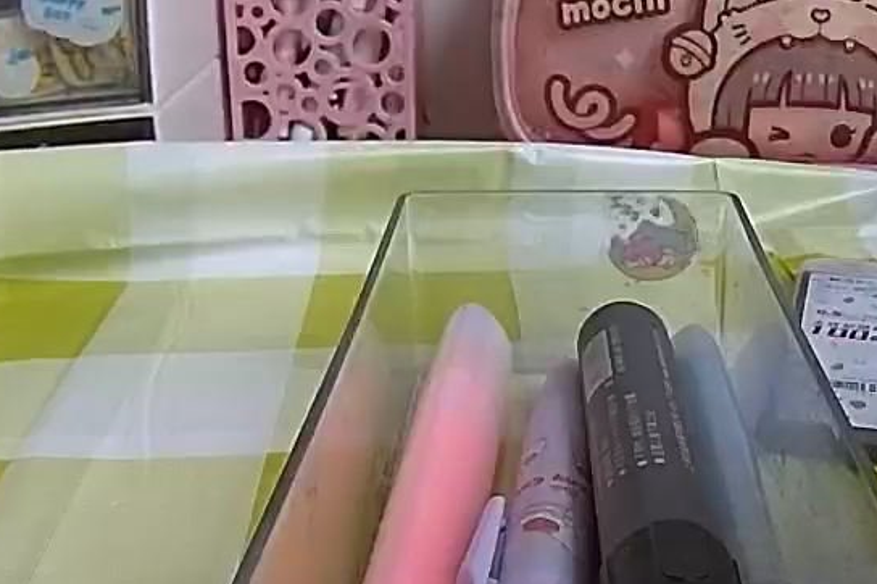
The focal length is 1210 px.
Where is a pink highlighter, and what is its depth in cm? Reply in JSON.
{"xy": [450, 450], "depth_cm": 20.5}
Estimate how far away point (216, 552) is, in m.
0.206
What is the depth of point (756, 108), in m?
0.408
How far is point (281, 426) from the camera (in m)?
0.250
